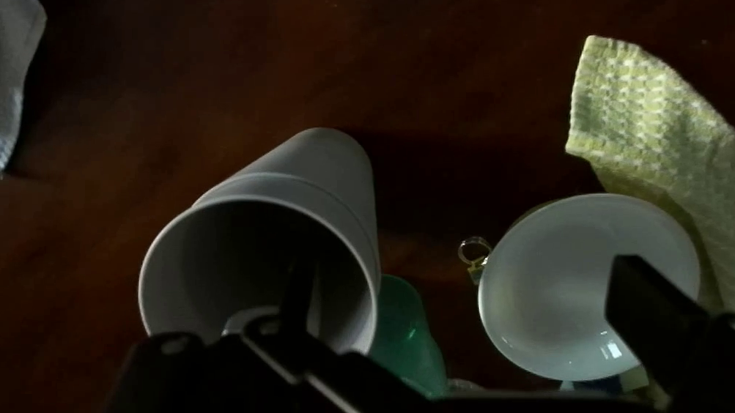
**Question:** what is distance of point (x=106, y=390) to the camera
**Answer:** 0.453 m.

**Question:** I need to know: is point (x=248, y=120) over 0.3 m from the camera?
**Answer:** Yes.

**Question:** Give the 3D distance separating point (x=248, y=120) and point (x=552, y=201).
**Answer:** 0.219 m.

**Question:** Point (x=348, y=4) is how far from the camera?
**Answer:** 0.348 m.

